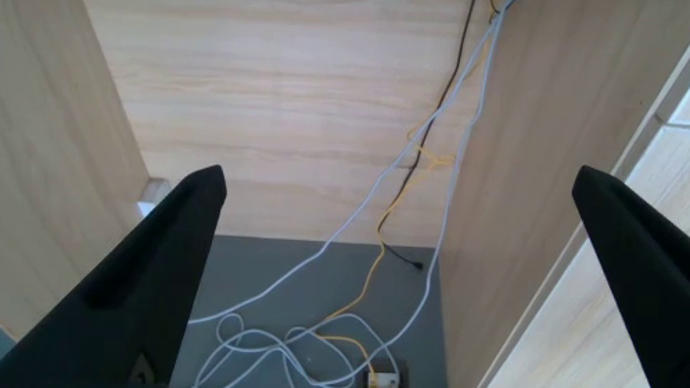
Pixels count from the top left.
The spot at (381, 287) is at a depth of 1081 mm.
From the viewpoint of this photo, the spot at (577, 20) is 493 mm away.
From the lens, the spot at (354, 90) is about 863 mm away.
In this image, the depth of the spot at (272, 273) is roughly 1112 mm.
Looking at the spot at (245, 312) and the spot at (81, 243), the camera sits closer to the spot at (81, 243).
